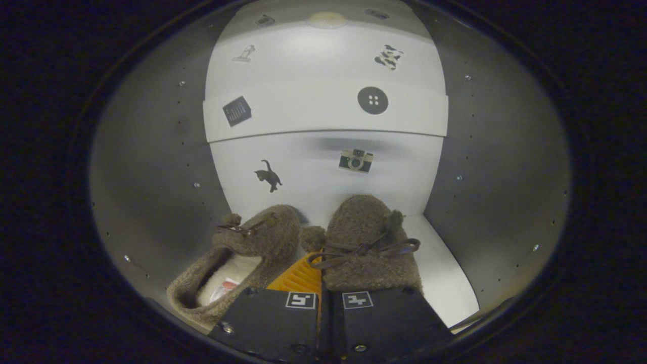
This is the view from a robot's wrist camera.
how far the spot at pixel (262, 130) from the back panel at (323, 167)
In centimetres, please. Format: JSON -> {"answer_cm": 10.1}
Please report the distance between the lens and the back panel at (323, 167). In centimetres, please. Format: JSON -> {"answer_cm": 22.2}
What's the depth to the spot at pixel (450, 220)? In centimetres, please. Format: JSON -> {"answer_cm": 19.7}
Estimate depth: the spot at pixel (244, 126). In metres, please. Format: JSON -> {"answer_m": 0.181}
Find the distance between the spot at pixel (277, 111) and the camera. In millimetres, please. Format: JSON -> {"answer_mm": 175}
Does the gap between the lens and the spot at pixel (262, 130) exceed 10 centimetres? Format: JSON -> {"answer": true}
